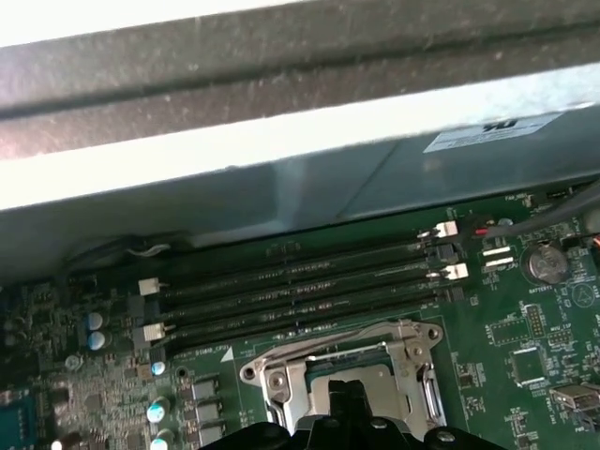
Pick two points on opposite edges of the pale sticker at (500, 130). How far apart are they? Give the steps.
Physical size: about 3.1 cm
Edges: (430, 143), (552, 121)
Size in pixels = sqrt((552 - 430)^2 + (143 - 121)^2) = 124 px
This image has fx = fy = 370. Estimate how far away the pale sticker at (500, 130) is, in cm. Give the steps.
Depth = focal length * physical size / size in pixels = 370 * 3.1 / 124 = 9.2 cm
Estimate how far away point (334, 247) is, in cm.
19.2
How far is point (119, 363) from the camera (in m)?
0.180
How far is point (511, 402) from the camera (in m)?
0.186
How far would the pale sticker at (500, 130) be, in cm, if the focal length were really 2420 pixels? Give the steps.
Depth = focal length * physical size / size in pixels = 2420 * 3.1 / 124 = 60.5 cm
